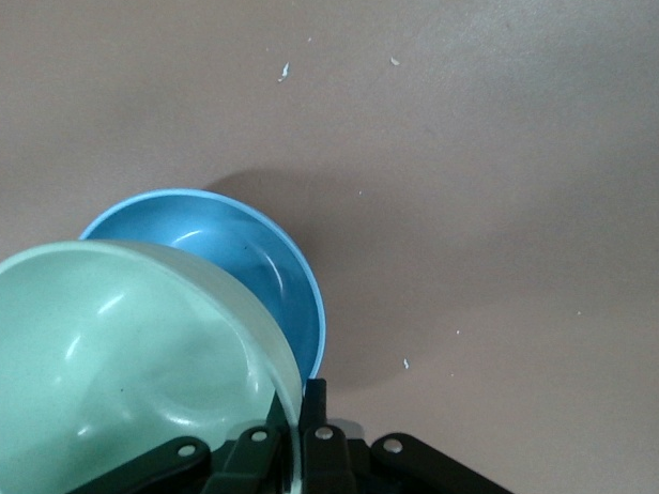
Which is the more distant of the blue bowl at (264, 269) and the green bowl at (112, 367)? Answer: the blue bowl
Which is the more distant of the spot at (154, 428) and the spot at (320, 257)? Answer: the spot at (320, 257)
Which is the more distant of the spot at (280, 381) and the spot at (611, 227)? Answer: the spot at (611, 227)
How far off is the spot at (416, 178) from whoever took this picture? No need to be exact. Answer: 234 millimetres
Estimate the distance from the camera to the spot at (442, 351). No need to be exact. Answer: 252 millimetres
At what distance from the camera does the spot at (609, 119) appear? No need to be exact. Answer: 216 millimetres
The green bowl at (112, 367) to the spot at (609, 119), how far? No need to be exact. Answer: 273 millimetres
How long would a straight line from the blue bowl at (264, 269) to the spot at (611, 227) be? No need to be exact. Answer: 196 millimetres
